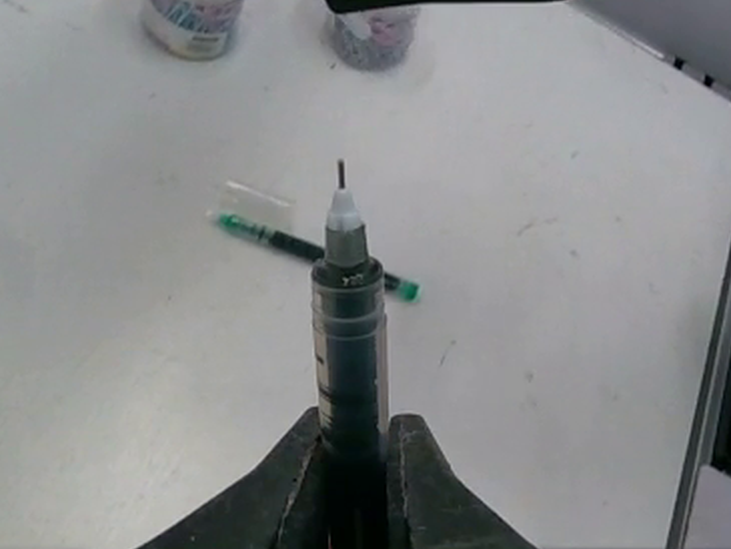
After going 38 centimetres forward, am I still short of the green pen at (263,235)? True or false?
false
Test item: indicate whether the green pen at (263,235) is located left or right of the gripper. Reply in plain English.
Left.
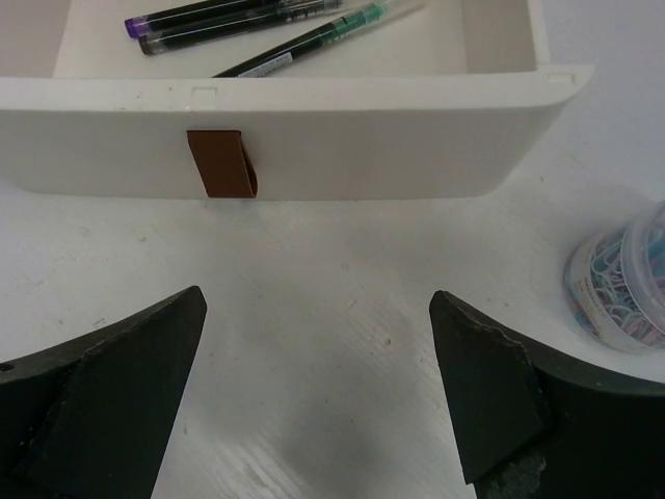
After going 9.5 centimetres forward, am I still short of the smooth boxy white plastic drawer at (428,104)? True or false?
false
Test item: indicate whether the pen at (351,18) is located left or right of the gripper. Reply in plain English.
Right.
